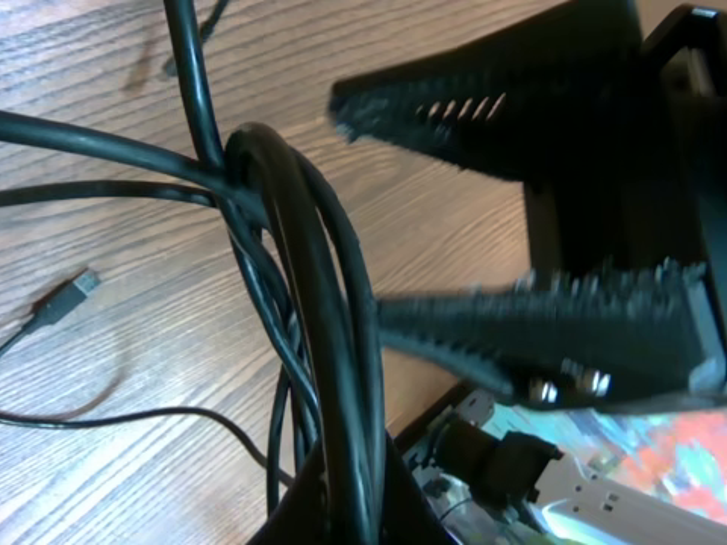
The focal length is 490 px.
Along the camera's viewing axis, point [638, 224] is 12 cm out.
A string stretched from point [491, 385] to point [190, 342] would measure 28 cm.
Of point [455, 488] and point [430, 85], the one with the larger depth is point [455, 488].
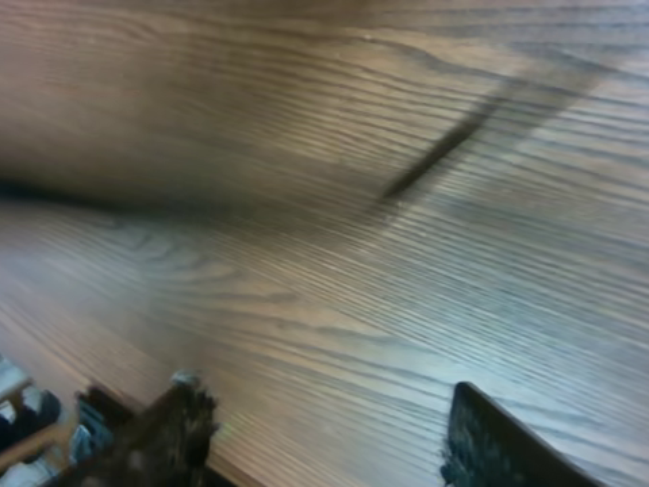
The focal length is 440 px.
Along the camera's viewing axis, point [402, 234] is 24 cm out.
A string stretched from point [555, 168] to point [402, 234] would measure 8 cm.
Of point [204, 226] and point [50, 317], the one with the larger depth is point [50, 317].
